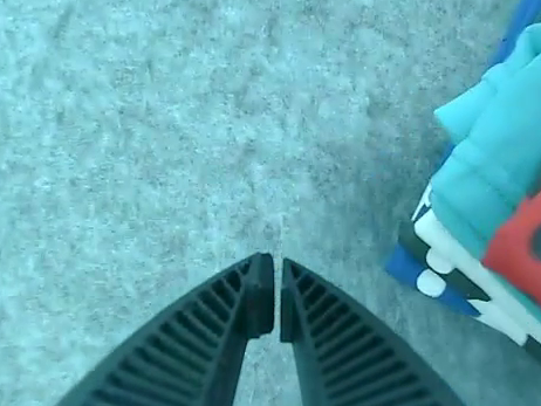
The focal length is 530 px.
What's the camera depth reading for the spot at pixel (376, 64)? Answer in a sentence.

The distance from the camera to the spot at pixel (376, 64) is 21.4 centimetres.

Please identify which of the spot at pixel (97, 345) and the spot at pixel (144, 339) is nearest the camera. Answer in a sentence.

Between the spot at pixel (144, 339) and the spot at pixel (97, 345), the nearer to the camera turns out to be the spot at pixel (144, 339).

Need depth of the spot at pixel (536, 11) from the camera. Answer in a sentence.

The spot at pixel (536, 11) is at a depth of 19.3 centimetres.

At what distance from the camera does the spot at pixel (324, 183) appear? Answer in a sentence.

As far as I can tell, the spot at pixel (324, 183) is 21.0 centimetres from the camera.

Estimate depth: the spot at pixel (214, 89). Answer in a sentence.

From the viewpoint of this photo, the spot at pixel (214, 89) is 21.9 centimetres away.

